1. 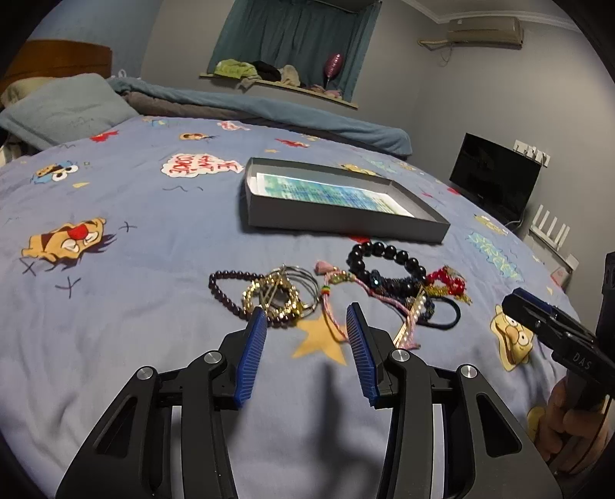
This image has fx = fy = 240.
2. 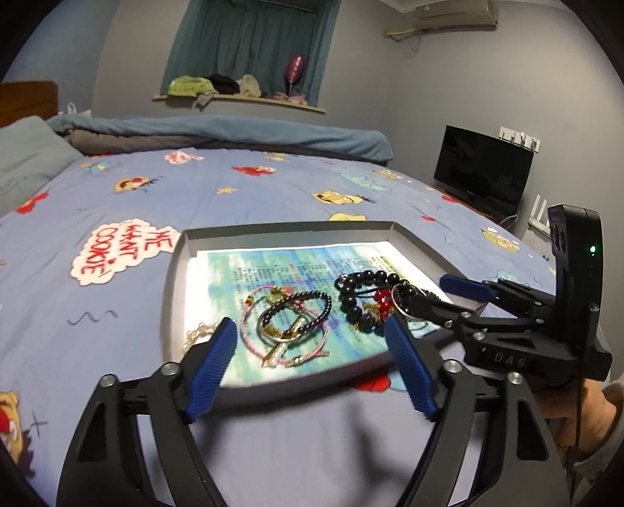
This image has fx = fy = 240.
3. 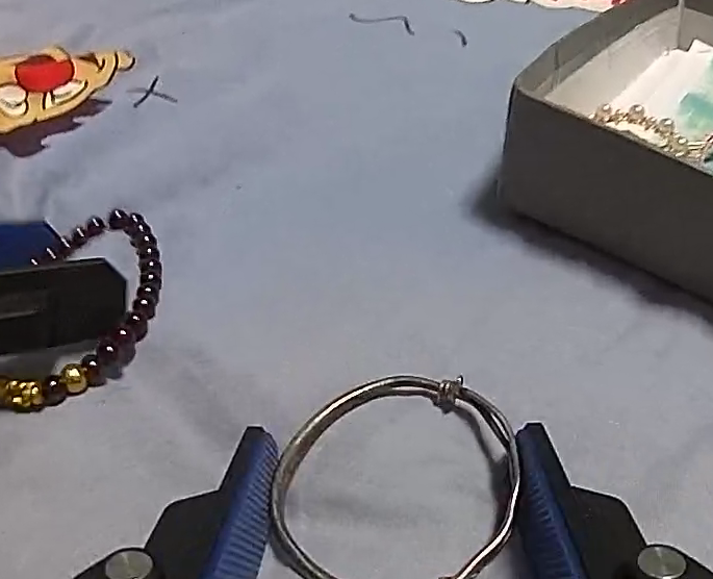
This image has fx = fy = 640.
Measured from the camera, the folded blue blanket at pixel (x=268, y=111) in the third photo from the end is 103.6 cm away.
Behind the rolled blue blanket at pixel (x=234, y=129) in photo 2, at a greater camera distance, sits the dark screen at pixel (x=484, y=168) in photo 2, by 25.2 cm.
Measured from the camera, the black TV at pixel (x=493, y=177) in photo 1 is 119.1 cm away.
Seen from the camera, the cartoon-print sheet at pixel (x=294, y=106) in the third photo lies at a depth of 21.7 cm.
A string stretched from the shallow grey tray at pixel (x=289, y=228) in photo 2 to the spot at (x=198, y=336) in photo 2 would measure 17.1 cm.
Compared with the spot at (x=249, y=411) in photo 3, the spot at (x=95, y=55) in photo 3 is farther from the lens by 12.4 cm.
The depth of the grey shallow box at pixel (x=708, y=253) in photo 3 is 14.0 cm.
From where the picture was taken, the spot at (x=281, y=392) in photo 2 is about 12.8 cm away.
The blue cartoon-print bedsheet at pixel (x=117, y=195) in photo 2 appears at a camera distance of 36.7 cm.
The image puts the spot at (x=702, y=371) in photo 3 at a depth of 13.2 cm.
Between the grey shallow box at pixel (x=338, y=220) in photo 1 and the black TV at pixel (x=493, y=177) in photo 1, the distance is 162.5 cm.
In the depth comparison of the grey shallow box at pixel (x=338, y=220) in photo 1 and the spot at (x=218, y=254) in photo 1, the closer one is the spot at (x=218, y=254) in photo 1.
